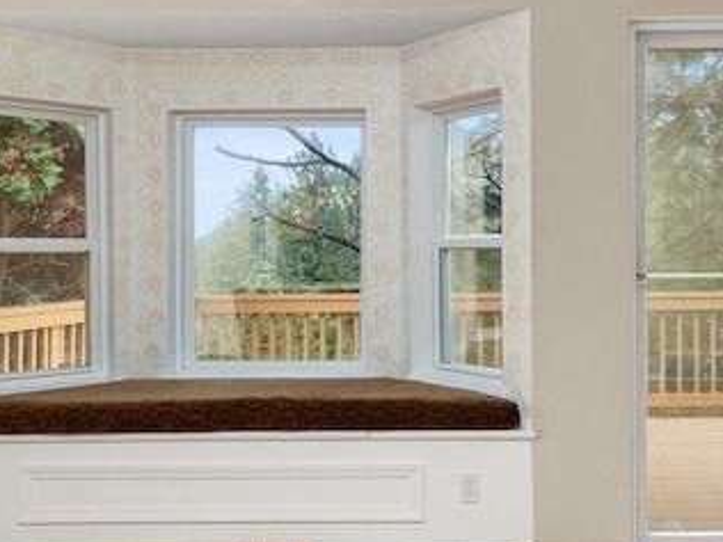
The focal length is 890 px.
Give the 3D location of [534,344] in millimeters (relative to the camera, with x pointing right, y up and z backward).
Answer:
(657, -278, -3327)

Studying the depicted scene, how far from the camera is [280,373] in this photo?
4200 mm

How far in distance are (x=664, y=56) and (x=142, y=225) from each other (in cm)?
243

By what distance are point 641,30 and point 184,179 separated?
2182 millimetres

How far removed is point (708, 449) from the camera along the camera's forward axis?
3.34 metres

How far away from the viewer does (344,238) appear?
13.7ft

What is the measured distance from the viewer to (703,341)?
3.33 metres

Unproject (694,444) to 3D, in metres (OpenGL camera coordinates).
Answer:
(1.30, -0.69, -3.35)

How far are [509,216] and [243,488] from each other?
1.46 meters

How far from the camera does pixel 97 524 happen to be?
3603 mm

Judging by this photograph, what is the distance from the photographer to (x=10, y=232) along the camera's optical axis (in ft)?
13.4

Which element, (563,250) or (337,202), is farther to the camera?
(337,202)

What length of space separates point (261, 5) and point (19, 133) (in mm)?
1298

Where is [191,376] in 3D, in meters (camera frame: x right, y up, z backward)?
(-0.76, -0.48, -4.26)

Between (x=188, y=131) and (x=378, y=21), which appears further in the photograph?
(x=188, y=131)

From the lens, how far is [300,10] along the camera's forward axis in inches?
137

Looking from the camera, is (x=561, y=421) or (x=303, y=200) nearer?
(x=561, y=421)

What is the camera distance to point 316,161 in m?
4.19

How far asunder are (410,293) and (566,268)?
2.97 ft

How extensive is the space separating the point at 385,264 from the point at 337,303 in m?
0.31

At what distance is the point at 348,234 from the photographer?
417 cm
